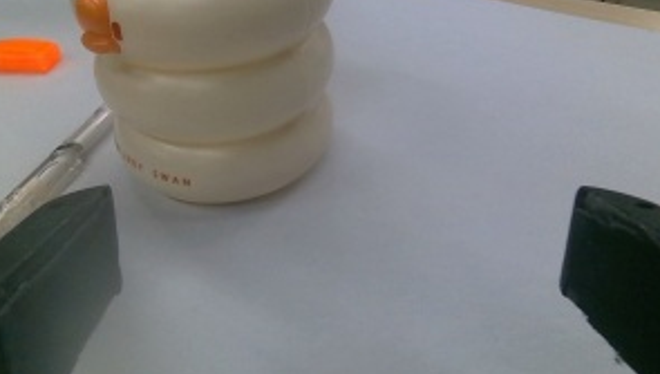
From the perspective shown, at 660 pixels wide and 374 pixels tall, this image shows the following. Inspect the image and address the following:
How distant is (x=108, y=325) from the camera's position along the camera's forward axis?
0.539ft

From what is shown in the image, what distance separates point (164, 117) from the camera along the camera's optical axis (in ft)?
0.582

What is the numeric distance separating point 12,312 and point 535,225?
191 millimetres

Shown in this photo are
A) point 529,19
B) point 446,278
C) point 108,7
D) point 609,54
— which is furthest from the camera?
point 529,19

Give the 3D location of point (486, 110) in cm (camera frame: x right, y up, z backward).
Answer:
(8.4, 4.1, -26.9)

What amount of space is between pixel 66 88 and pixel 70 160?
9.1cm

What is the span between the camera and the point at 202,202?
205 millimetres

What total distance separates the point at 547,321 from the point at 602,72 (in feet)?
0.637

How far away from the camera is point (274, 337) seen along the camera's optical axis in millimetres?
163

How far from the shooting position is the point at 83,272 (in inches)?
2.99

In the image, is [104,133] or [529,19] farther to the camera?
[529,19]

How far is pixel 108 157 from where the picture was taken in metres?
0.236

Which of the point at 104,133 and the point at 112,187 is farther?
the point at 104,133

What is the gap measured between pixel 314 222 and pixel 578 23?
26.8cm

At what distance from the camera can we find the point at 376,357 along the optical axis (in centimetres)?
15.9

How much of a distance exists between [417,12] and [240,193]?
0.789ft

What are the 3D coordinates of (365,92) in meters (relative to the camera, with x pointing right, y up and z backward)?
(0.020, 0.055, -0.284)

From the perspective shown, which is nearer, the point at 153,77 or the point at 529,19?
the point at 153,77

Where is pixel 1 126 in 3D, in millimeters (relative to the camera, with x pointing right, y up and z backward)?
(-184, 34, -256)

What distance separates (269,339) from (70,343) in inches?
3.78

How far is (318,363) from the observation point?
0.514 feet

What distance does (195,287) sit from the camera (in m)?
0.178

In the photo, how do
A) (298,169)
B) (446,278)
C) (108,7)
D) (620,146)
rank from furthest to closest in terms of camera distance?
(620,146)
(298,169)
(446,278)
(108,7)
